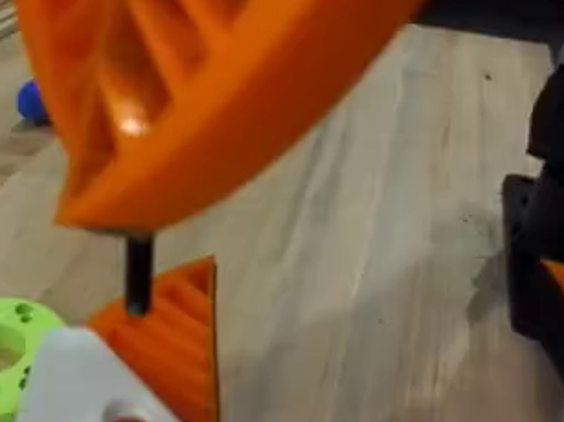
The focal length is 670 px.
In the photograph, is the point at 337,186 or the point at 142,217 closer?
the point at 142,217

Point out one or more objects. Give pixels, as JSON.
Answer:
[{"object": "screw", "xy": [138, 274]}]

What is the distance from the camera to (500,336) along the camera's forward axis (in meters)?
0.434

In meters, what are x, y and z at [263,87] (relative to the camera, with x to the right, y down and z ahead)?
(-0.002, -0.016, 0.086)

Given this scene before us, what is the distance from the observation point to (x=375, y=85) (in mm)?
754

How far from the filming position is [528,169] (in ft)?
2.063

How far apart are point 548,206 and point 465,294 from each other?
3.12 inches

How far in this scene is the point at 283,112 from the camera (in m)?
0.091

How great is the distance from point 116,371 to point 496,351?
1.036 feet

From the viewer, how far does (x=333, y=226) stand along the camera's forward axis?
0.514 metres

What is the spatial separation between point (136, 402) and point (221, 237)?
1.090ft

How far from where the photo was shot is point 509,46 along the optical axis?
2.976 feet

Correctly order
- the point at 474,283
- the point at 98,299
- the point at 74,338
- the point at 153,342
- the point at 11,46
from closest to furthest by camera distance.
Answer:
the point at 74,338, the point at 153,342, the point at 98,299, the point at 474,283, the point at 11,46

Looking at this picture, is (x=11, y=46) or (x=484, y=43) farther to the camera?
(x=484, y=43)

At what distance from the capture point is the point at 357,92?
73.3 centimetres

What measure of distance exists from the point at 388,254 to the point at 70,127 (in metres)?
0.402

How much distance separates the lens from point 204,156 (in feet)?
0.301

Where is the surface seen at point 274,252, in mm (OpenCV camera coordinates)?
(-6, 30, 477)
